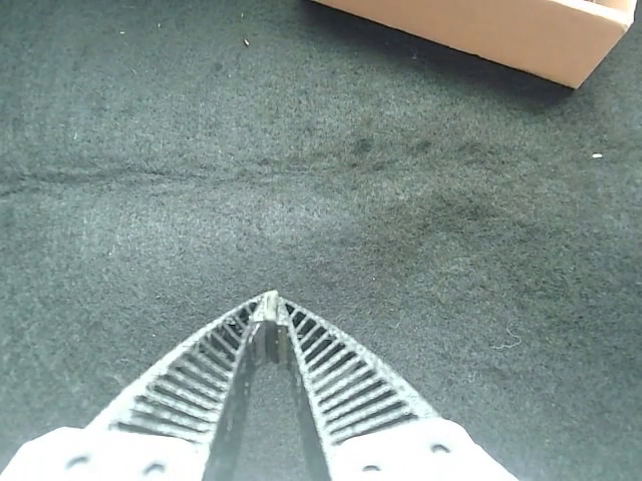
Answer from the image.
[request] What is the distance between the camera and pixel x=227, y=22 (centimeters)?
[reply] 29.1 cm
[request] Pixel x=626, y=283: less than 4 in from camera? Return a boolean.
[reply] False
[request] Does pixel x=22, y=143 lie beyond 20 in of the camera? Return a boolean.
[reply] False
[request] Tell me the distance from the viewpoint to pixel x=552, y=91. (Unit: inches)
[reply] 9.9 in
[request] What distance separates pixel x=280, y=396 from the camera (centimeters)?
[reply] 17.1 cm
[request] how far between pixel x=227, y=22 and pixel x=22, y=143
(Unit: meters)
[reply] 0.141 m
